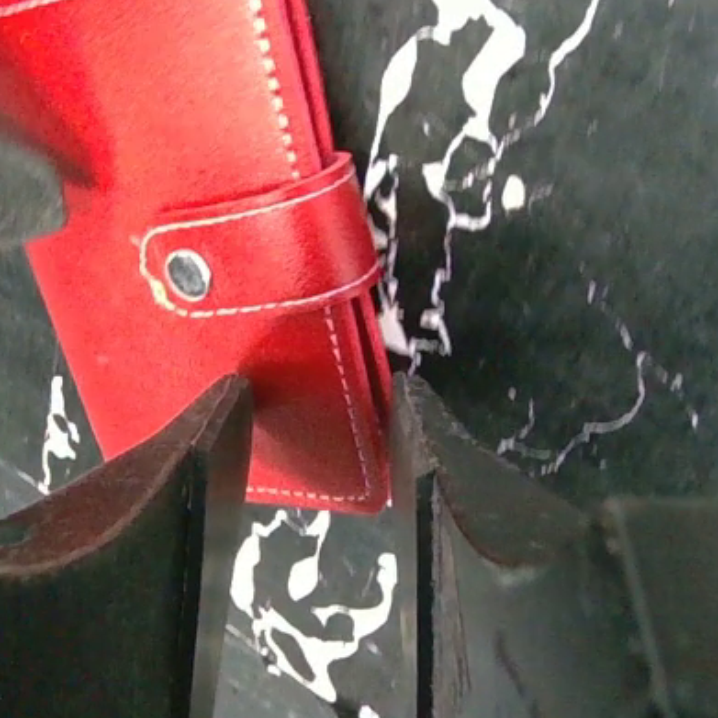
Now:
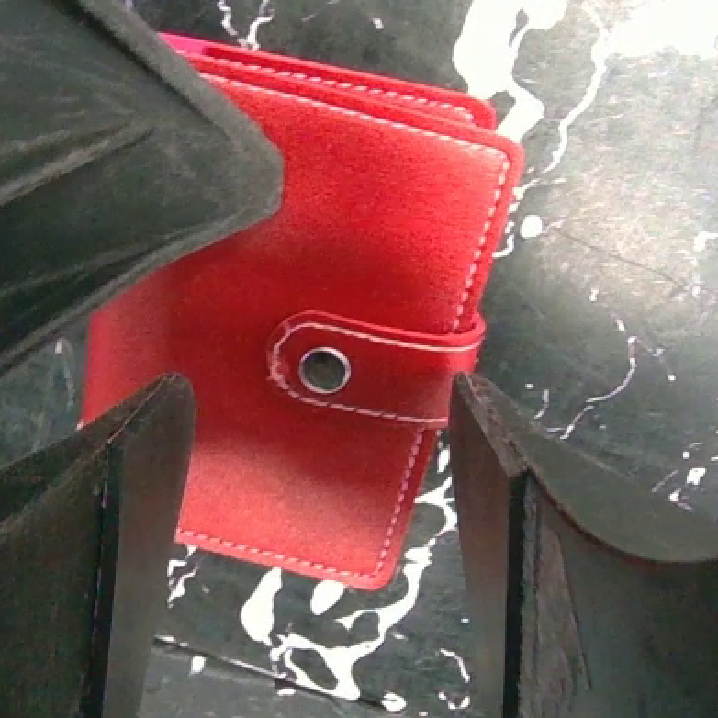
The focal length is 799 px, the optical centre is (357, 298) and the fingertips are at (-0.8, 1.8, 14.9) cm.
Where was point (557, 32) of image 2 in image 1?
out of view
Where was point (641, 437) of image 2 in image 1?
[653, 490]
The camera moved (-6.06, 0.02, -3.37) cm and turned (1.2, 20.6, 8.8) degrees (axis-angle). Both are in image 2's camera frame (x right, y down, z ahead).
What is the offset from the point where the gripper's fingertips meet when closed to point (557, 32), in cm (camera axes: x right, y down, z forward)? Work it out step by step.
Match in image 1: out of view, so can't triangulate
Estimated depth ≈ 15.0 cm
Right of the camera = (x - centre x) × depth / focal length = (557 - 357) × 15.0 / 799 = 3.8 cm
Down from the camera = (y - centre y) × depth / focal length = (32 - 298) × 15.0 / 799 = -5.0 cm
Offset = (right, down, depth) - fingertips = (3.8, -5.0, 15.0) - (-0.8, 1.8, 14.9) = (4.6, -6.8, 0.1) cm
If I closed now, would that point be between the fingertips? no
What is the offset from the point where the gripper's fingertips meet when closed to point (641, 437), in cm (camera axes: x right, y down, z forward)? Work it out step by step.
Match in image 1: (653, 490)
Lens distortion: small
Corrected for the turn = (653, 490) rotated by (-1.2, -20.6, -8.8) degrees = (380, 471)
Shift in x = 380 - 641 = -261 px
Pixels from centre = 380 - 357 = 23 px
Depth = (focal length × move right - pixels from centre × move ahead) / shift = (799 × (-6.06) - 23 × (-3.37)) / (-261) = (-4841.94 - (-77.51)) / (-261) = -4764.43 / (-261) = 18.3 cm
Right of the camera = (x - centre x) × depth / focal length = (641 - 357) × 18.3 / 799 = 6.5 cm
Down from the camera = (y - centre y) × depth / focal length = (437 - 298) × 18.3 / 799 = 3.2 cm
Offset = (right, down, depth) - fingertips = (6.5, 3.2, 18.3) - (-0.8, 1.8, 14.9) = (7.3, 1.4, 3.4) cm
If I closed now, would that point be between the fingertips? no
